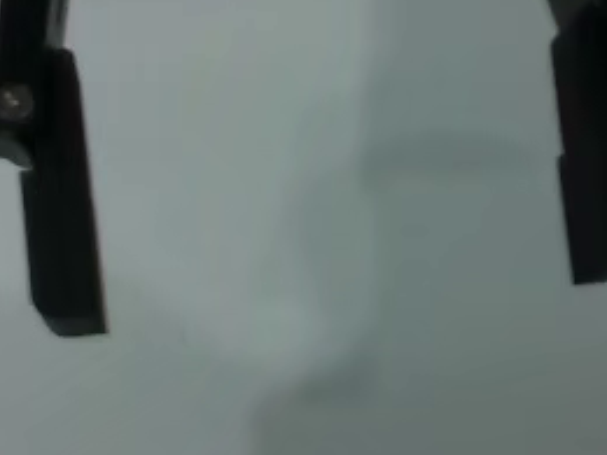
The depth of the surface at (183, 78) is thirty-seven centimetres.
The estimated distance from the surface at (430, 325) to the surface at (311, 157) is six centimetres.
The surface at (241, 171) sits thirty-four centimetres from the camera.
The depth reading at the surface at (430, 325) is thirty-one centimetres.
